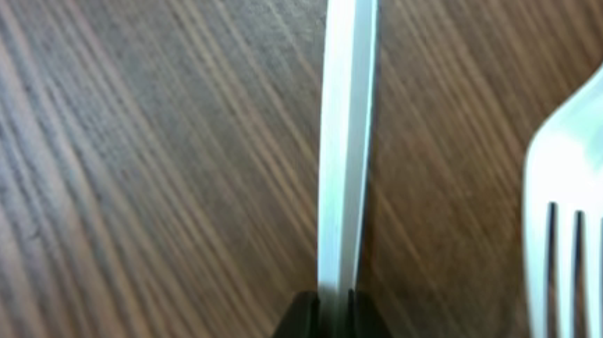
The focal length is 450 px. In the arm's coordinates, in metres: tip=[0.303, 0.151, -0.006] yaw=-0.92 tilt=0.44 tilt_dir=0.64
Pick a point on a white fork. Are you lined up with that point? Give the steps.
White fork: at (595, 141)
Spot straight below the gripper: (333, 304)
Offset right in the picture: about 0.058 m
Offset up in the picture: about 0.038 m
Picture right, in the arm's axes = (cos(yaw), sin(yaw)) = (cos(-0.92), sin(-0.92)) = (0.606, -0.796)
Picture up, in the arm's axes = (-sin(yaw), cos(yaw)) = (0.796, 0.606)
Move = offset right * picture right + offset up * picture up = 0.058 * (0.606, -0.796) + 0.038 * (0.796, 0.606) = (0.065, -0.023) m
Target = tip + move = (0.303, 0.151) + (0.065, -0.023) = (0.368, 0.128) m
Length of the move = sqrt(0.065^2 + (-0.023)^2) = 0.069 m
Lined up (within 0.02 m)? 0.069 >= 0.02, so no
